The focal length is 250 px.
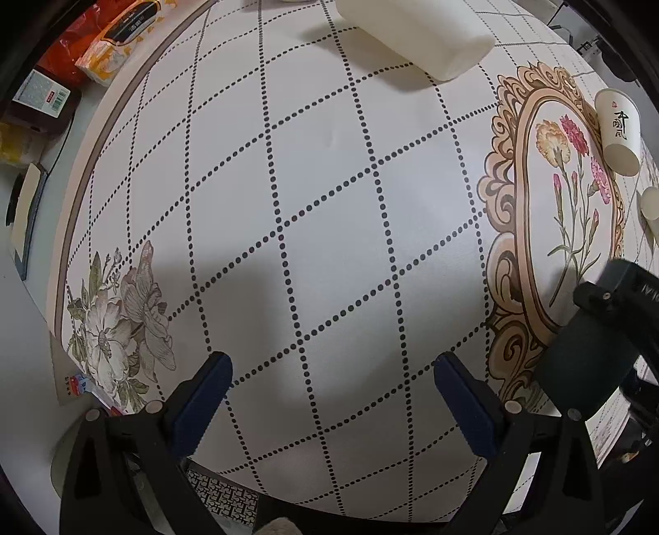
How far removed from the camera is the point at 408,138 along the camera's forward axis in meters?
0.130

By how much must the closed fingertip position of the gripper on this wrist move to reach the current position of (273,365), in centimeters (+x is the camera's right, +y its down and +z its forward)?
(-3.3, 1.5, 0.9)

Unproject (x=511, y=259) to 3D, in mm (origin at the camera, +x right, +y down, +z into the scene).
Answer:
(116, -14, 133)

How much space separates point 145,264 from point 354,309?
0.461 feet

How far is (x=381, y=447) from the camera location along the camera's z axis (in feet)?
0.464

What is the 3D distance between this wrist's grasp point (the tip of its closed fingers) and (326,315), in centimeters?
1.7

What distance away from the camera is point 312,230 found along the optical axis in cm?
13.5

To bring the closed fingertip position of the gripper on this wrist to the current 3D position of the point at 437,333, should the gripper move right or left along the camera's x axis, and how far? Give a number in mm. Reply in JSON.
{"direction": "right", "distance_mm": 62}

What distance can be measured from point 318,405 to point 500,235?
15.4 centimetres

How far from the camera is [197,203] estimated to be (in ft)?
0.442

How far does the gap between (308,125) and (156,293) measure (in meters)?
0.144

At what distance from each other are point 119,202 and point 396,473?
0.957 ft

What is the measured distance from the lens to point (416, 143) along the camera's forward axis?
0.130 meters

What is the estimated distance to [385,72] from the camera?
0.126 m

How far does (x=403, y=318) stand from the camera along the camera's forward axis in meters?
0.137

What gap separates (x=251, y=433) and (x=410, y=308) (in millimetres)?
131

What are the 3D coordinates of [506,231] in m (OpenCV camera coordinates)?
(0.113, -0.032, 0.132)

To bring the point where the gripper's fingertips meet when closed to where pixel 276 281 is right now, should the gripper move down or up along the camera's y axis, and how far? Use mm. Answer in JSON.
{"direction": "up", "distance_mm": 34}

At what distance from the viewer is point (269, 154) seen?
5.21 inches

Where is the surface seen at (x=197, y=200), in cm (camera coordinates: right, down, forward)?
(-8.2, -4.9, 13.5)

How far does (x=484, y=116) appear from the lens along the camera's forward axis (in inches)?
4.99

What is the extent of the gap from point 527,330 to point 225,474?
253mm
